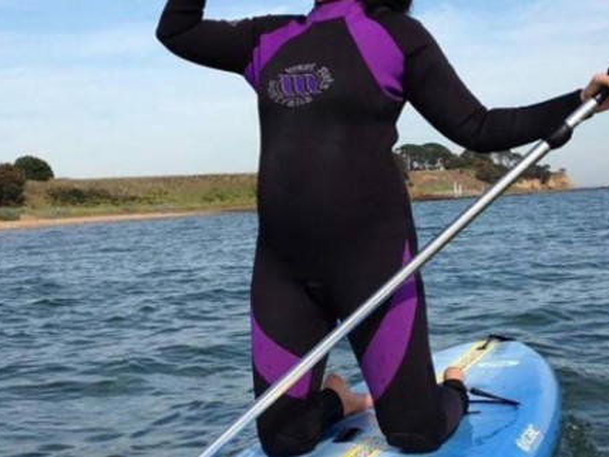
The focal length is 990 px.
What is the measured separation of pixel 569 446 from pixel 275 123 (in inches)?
127

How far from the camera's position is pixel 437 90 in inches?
120

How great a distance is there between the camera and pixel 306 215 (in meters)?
3.16

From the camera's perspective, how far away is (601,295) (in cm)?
1222

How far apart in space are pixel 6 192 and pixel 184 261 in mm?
43051

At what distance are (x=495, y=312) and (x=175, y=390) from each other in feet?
15.2

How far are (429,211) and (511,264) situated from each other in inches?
1683

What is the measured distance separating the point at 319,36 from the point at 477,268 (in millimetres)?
14312

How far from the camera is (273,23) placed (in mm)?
3318

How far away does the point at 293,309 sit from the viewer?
3.34 m

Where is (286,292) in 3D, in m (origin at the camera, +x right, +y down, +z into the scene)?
(-0.06, 0.22, 3.34)

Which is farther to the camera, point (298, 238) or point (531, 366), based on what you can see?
point (531, 366)

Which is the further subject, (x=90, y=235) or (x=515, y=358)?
(x=90, y=235)

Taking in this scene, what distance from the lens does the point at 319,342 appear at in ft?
10.8

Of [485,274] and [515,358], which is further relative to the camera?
[485,274]

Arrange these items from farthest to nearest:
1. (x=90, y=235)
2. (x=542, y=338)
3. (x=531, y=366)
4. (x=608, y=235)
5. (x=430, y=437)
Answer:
(x=90, y=235) > (x=608, y=235) > (x=542, y=338) > (x=531, y=366) > (x=430, y=437)

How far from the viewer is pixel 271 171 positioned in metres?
3.23

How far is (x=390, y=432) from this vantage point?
11.7 feet

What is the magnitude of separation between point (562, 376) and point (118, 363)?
381cm

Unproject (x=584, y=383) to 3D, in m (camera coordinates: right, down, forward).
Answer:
(1.99, 1.10, 7.15)

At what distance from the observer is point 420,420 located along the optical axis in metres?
3.50

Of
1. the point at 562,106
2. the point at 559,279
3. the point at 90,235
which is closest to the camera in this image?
the point at 562,106

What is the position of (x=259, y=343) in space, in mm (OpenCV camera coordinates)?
(-154, 396, 3393)
